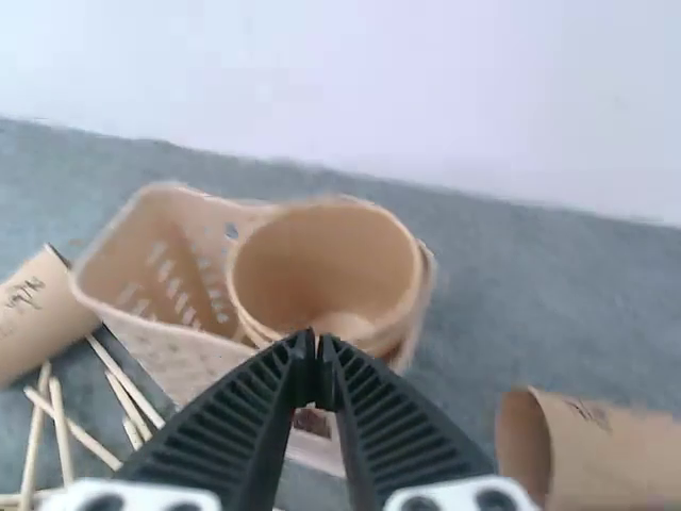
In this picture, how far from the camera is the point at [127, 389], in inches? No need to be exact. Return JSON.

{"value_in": 13}

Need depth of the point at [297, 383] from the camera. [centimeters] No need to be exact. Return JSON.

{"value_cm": 12}

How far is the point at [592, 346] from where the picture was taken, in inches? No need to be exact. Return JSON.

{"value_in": 14}

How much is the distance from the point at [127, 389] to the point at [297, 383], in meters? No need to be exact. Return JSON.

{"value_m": 0.26}

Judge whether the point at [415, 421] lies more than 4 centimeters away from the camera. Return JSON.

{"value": true}

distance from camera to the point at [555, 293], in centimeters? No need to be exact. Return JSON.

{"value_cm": 39}

